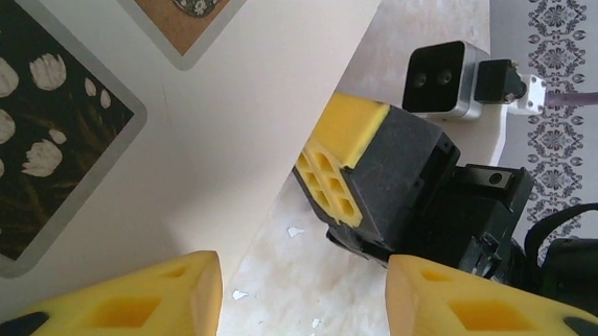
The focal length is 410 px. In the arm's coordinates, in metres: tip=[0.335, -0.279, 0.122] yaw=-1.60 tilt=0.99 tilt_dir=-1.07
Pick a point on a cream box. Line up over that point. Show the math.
Cream box: pixel (234, 70)
Spot straight below the gripper: (234, 253)
Offset right in the image ≈ 0.000 m
Offset up in the image ≈ 0.048 m
Image right, in the arm's axes = (cos(yaw), sin(yaw)) = (cos(-1.60), sin(-1.60)) = (-0.029, -1.000)
Image up, in the arm's axes = (-sin(yaw), cos(yaw)) = (1.000, -0.029)
Move = offset right · image right + offset up · image up = 0.000 · (-0.029, -1.000) + 0.048 · (1.000, -0.029) = (0.048, -0.001) m
Goal = tip + move = (0.335, -0.279) + (0.048, -0.001) = (0.383, -0.280) m
Distance to move = √(0.048² + (-0.001)²) = 0.048 m
Lined up to begin with (within 0.02 m)? 0.048 ≥ 0.02, so no
